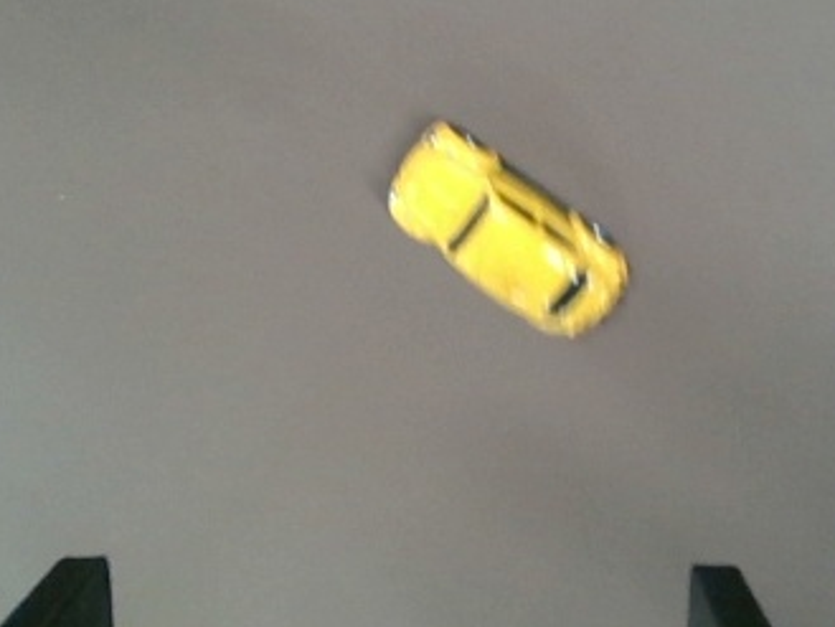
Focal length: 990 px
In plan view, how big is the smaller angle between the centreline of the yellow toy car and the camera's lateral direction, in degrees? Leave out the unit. 34
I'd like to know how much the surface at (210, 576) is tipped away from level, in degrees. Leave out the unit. 0
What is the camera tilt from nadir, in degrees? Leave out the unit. 25
